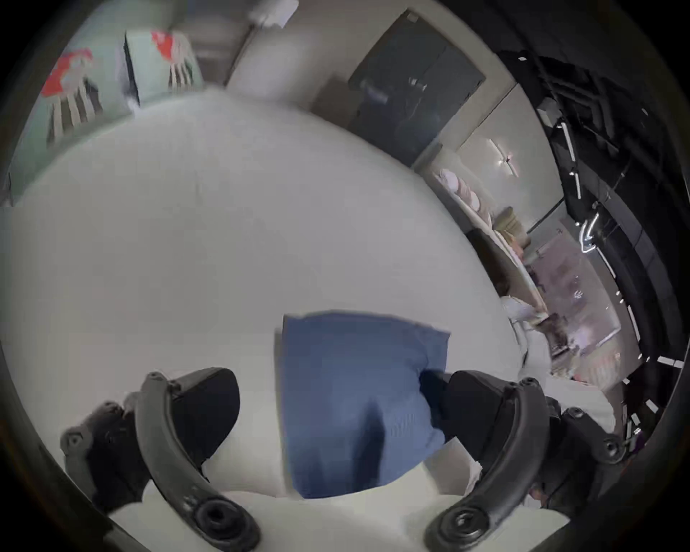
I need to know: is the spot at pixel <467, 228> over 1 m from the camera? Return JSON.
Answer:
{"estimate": true}
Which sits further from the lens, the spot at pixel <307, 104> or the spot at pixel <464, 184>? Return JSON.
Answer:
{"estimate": "spot at pixel <464, 184>"}
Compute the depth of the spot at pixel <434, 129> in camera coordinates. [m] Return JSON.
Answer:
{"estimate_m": 2.24}
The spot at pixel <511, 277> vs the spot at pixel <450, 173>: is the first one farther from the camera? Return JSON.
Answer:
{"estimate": false}
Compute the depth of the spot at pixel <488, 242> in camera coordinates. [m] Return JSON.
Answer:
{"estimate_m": 1.60}
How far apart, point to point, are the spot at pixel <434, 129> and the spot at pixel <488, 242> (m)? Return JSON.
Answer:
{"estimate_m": 1.89}
